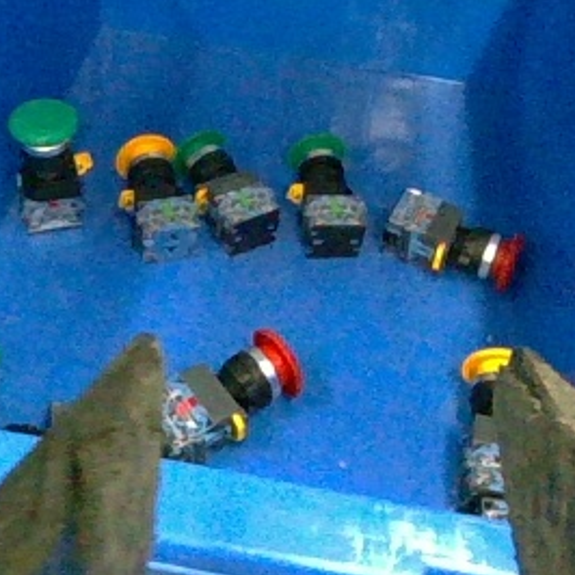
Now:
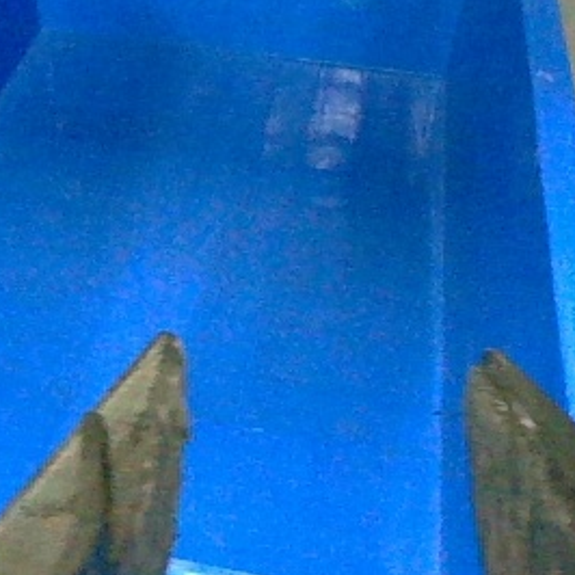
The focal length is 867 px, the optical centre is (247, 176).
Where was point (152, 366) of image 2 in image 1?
on the gripper
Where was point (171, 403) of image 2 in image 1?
on the gripper
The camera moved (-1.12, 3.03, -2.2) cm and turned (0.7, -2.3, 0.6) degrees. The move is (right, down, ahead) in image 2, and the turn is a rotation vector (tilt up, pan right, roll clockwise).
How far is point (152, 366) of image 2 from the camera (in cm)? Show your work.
In image 1: it moves with the camera, so can't triangulate
Depth ≈ 9.0 cm
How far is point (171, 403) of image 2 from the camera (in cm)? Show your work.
In image 1: it moves with the camera, so can't triangulate
Depth ≈ 8.9 cm
